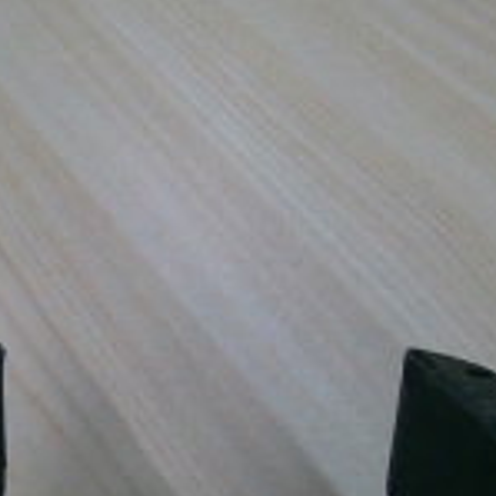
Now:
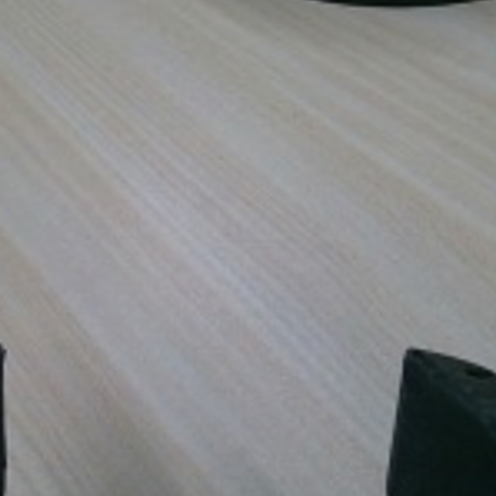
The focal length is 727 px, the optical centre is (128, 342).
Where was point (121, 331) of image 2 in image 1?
[205, 286]
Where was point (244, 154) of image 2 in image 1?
[339, 96]
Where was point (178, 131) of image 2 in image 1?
[263, 66]
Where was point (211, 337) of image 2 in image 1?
[305, 298]
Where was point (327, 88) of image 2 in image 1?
[431, 26]
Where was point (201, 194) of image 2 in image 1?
[291, 138]
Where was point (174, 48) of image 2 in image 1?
out of view
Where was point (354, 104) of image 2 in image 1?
[461, 46]
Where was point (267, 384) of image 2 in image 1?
[369, 353]
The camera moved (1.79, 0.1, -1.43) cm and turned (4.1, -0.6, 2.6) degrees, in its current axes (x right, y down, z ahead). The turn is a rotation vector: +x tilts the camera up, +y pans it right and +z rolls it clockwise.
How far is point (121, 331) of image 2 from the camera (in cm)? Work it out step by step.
Match in image 1: (205, 286)
Lens distortion: small
With the camera's turn undone = (205, 286) rotated by (-4.1, 0.6, -2.6) degrees = (211, 334)
Disparity in x = 211 - 121 = 90 px
Pixels from centre = 211 - 128 = 83 px
Depth = (focal length · move right - pixels from centre · move ahead) / disparity = (727 · 1.79 - 83 · (-1.43)) / 90 = (1301.33 - (-118.69)) / 90 = 1420.02 / 90 = 15.8 cm
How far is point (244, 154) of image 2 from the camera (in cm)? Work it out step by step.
Match in image 1: (339, 96)
Lens distortion: small
With the camera's turn undone = (339, 96) rotated by (-4.1, 0.6, -2.6) degrees = (333, 143)
Disparity in x = 333 - 244 = 89 px
Pixels from centre = 333 - 128 = 205 px
Depth = (focal length · move right - pixels from centre · move ahead) / disparity = (727 · 1.79 - 205 · (-1.43)) / 89 = (1301.33 - (-293.15)) / 89 = 1594.48 / 89 = 17.9 cm
